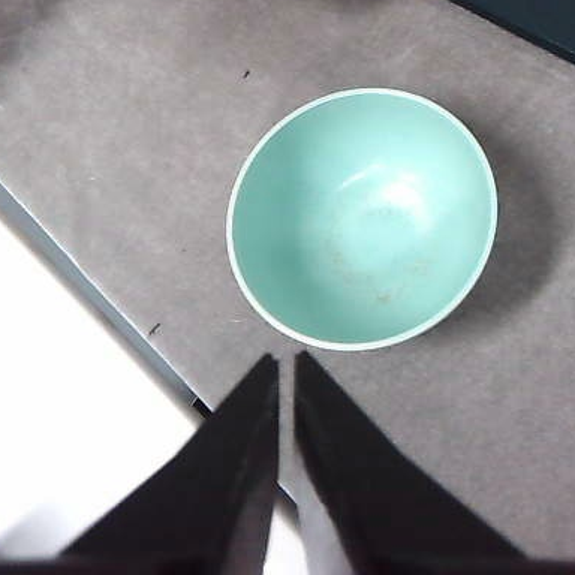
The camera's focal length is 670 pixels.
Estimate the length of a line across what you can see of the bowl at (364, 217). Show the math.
True size ≈ 11.7 cm
Edge pixels: (228, 220), (496, 220)
Apparent size = 496 - 228 = 268 px
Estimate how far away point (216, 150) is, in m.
0.393
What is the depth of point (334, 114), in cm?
31.6
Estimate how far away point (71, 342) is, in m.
0.384
